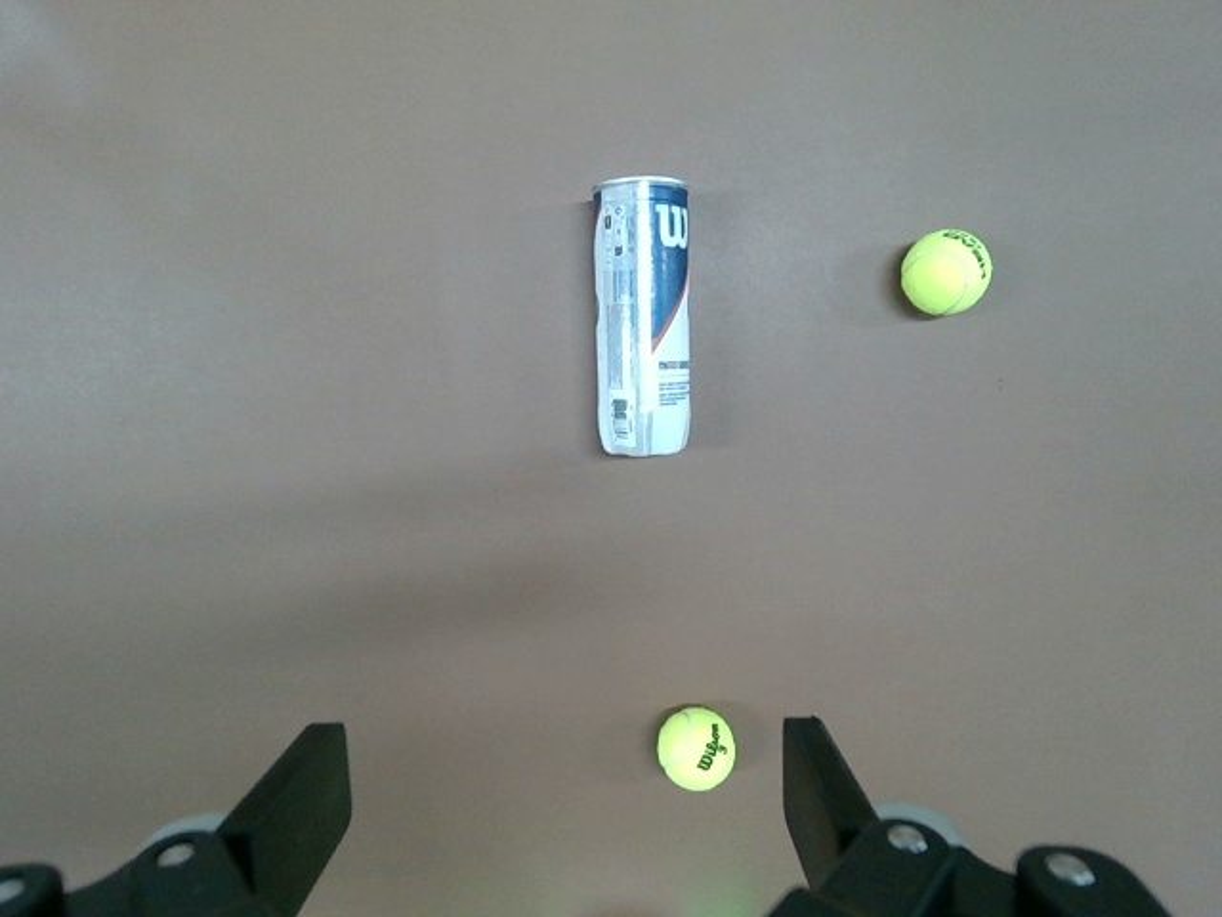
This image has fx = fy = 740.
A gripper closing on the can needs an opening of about 70 mm.
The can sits 564 mm from the camera.
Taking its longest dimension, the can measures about 210 mm.
